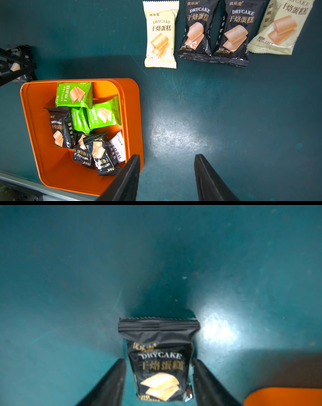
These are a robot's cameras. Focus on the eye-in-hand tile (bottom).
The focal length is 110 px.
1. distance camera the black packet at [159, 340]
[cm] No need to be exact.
Maybe 7 centimetres.
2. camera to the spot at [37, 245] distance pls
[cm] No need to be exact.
Maybe 7 centimetres.
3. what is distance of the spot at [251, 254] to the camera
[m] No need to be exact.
About 0.06 metres.
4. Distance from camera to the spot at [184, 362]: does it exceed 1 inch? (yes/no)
Yes
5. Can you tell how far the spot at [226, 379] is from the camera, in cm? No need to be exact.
Around 10 centimetres.
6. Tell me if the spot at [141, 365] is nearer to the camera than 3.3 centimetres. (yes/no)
No
